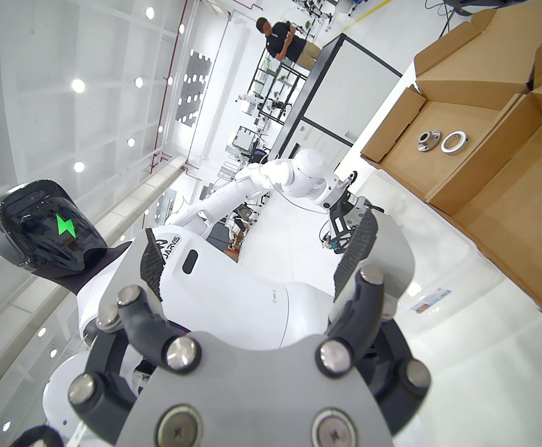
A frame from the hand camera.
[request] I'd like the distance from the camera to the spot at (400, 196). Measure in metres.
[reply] Roughly 0.487 metres.
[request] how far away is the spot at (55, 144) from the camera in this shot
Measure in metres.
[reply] 3.817 metres, roughly.
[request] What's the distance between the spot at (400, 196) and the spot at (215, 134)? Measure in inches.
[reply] Best guess: 270.2 inches.
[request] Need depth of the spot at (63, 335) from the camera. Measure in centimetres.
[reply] 446.1 centimetres.
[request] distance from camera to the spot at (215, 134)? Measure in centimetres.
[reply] It's 656.6 centimetres away.
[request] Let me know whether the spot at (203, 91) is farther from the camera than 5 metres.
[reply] Yep
